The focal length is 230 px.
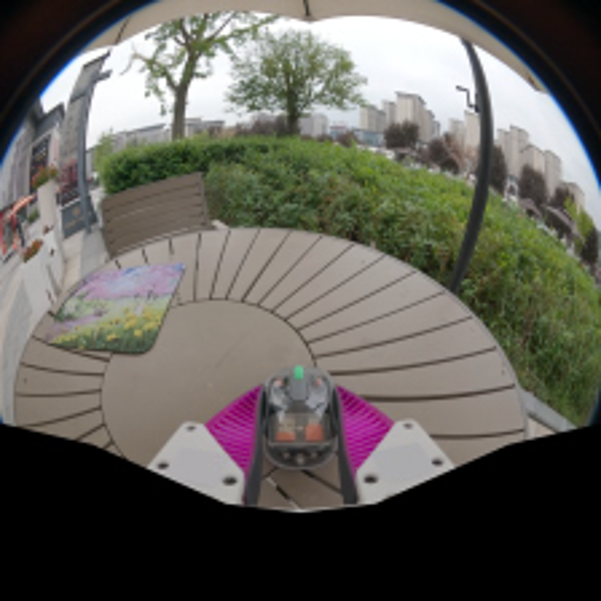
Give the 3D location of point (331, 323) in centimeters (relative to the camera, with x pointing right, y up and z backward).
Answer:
(3.9, -3.0, -29.9)

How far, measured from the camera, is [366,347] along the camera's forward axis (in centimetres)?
26.8

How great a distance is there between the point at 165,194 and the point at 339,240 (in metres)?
0.81

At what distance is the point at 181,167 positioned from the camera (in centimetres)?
267.9

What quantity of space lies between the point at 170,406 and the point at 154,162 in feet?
11.50

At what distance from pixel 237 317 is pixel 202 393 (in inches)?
4.55

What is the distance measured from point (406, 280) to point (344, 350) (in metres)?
0.22

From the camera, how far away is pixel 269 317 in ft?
0.98

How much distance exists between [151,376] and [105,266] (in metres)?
0.37

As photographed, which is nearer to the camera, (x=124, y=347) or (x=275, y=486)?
(x=275, y=486)

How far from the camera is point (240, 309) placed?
309 mm

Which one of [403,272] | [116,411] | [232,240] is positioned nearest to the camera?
[116,411]

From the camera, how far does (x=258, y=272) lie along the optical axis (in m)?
0.39

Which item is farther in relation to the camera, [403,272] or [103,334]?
[403,272]

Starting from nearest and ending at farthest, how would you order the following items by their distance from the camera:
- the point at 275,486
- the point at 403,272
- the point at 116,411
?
the point at 275,486 < the point at 116,411 < the point at 403,272

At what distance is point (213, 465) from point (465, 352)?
322 mm

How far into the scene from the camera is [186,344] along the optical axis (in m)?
0.25

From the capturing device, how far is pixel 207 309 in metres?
0.31

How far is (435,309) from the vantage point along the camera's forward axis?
0.33m

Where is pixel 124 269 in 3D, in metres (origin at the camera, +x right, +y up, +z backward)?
(-0.364, 0.062, -0.380)

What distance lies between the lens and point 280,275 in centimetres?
38.4

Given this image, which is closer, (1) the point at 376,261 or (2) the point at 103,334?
(2) the point at 103,334

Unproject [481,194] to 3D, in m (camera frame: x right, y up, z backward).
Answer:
(0.570, 0.332, -0.510)
